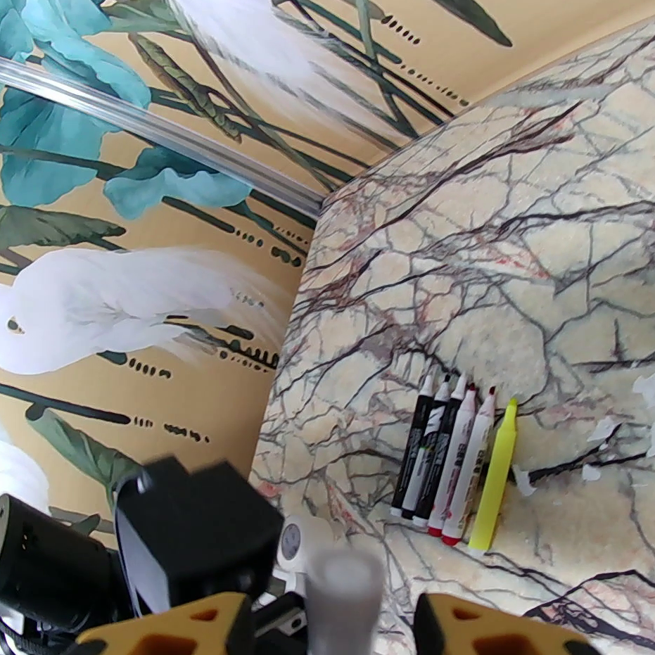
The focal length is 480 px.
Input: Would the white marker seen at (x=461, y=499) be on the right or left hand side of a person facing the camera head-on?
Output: Left
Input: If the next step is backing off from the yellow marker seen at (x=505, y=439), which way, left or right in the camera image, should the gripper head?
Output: Left
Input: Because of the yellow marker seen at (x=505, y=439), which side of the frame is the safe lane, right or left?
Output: Left
